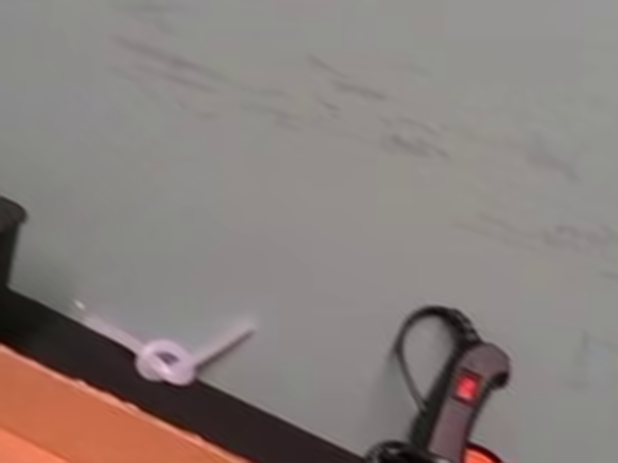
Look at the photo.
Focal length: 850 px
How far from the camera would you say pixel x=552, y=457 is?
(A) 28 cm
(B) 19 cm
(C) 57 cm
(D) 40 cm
(D) 40 cm
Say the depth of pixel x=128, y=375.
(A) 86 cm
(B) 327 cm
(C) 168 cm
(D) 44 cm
(D) 44 cm
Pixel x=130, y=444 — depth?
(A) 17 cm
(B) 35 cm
(B) 35 cm
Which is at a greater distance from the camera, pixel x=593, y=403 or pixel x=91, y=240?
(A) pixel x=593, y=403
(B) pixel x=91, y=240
(B) pixel x=91, y=240
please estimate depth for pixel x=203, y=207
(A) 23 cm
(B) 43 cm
(B) 43 cm
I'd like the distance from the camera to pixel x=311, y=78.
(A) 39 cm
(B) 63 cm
(A) 39 cm
